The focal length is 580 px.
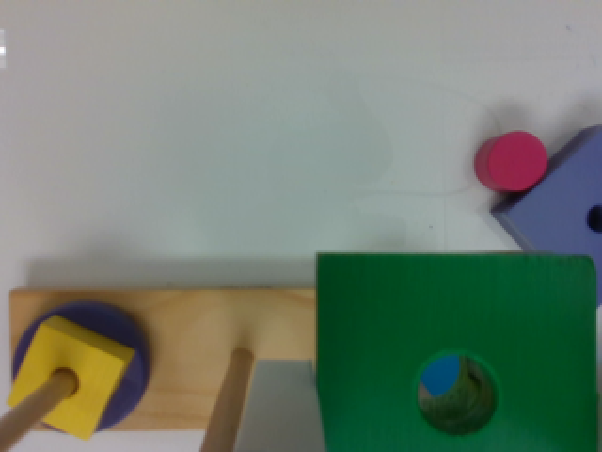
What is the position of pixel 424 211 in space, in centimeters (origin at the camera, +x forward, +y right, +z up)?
(37.1, 7.9, 0.8)

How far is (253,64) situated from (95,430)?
232 millimetres

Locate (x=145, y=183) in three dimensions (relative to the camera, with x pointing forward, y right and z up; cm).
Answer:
(36.5, -9.8, 2.6)

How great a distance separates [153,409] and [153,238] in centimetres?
10.5

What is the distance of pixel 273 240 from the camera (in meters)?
0.369

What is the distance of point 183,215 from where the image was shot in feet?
1.204

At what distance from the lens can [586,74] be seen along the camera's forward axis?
36.7cm

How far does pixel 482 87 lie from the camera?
14.41 inches

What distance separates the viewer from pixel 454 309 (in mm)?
111

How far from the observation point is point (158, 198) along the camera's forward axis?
36.6cm

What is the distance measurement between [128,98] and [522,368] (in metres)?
0.310

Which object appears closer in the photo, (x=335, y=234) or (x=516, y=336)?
(x=516, y=336)

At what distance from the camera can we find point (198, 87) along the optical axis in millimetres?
362

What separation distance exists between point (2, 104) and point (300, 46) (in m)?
0.188

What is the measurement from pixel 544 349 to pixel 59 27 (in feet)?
1.138

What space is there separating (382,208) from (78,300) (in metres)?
0.194

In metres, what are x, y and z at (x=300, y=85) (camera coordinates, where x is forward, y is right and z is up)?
(0.363, -0.001, 0.087)

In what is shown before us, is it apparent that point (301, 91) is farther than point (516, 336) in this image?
Yes

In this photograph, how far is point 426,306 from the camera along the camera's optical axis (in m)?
0.111

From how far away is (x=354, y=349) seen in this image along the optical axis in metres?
0.111

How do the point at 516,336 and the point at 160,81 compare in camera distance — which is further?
the point at 160,81
